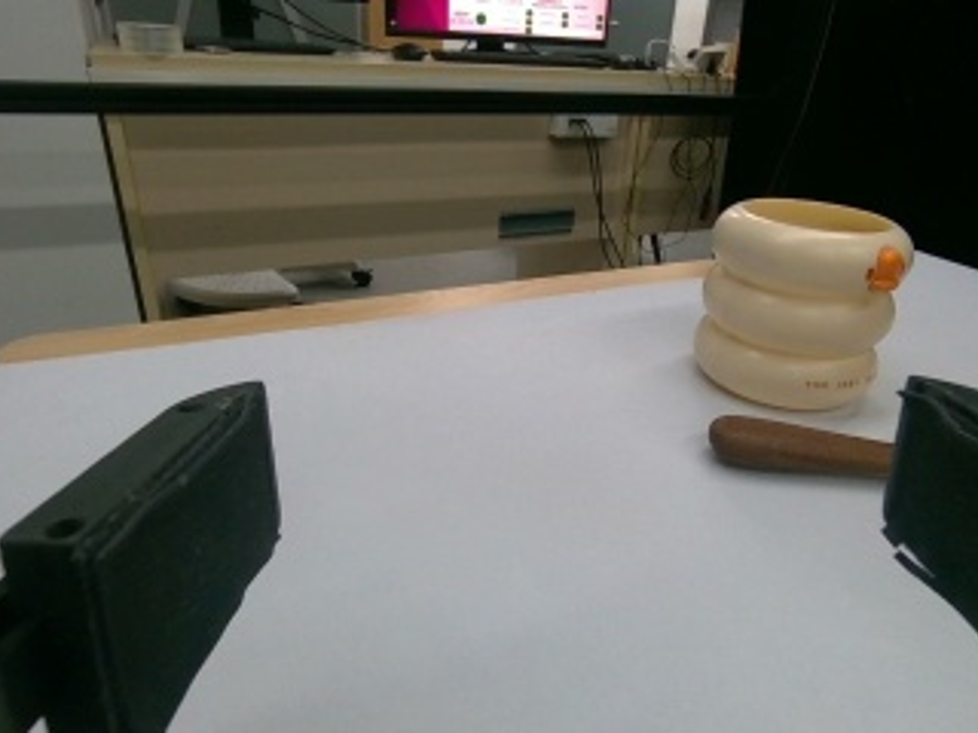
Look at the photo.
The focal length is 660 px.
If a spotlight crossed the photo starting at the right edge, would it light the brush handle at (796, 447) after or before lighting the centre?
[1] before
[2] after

1

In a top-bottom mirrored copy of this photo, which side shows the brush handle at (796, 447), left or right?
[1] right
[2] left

1

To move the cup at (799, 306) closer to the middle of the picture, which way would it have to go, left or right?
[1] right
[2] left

2

